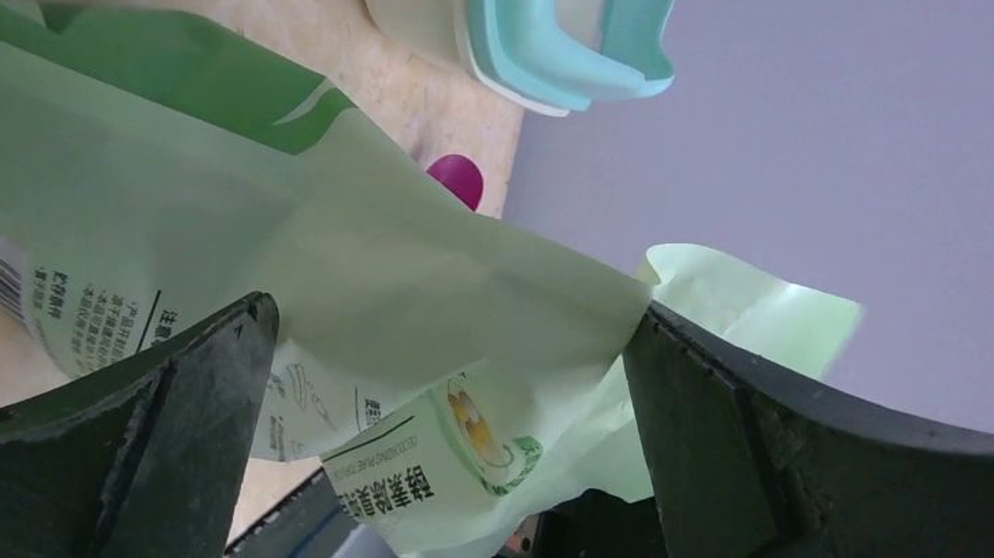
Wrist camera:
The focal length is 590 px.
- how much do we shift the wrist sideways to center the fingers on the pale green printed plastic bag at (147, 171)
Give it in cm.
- Left: 8 centimeters.
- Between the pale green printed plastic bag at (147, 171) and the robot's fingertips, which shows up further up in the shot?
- The pale green printed plastic bag at (147, 171).
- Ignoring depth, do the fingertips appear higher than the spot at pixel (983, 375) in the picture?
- Yes.
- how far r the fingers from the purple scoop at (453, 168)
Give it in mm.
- 396 millimeters.
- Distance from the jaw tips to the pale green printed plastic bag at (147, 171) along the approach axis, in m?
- 0.03 meters.
